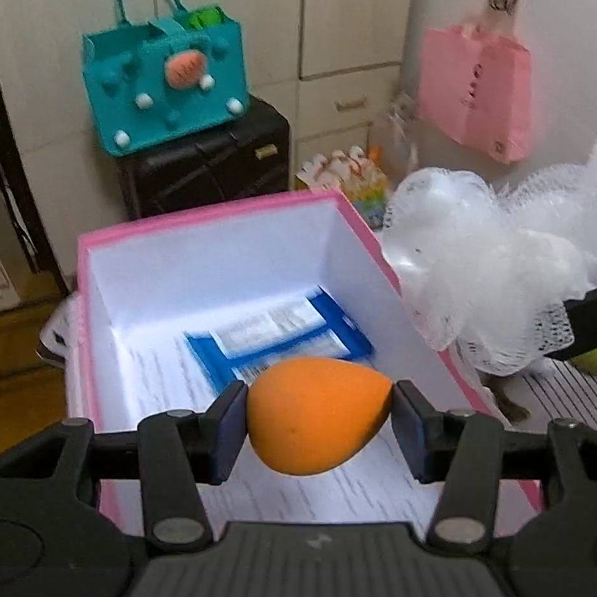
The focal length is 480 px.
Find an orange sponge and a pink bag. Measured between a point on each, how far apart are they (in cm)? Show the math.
Orange sponge: pixel (312, 412), depth ≈ 13.5 cm
Pink bag: pixel (477, 72), depth ≈ 98.6 cm
Difference across the image ≈ 63.4 cm
Depth difference = 98.6 - 13.5 = 85.1 cm
Total distance = sqrt(difference across the image^2 + depth difference^2) = sqrt(63.4^2 + 85.1^2) = 106.1 cm
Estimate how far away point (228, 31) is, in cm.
77.4
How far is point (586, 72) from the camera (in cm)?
78.7
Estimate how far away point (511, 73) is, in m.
0.886
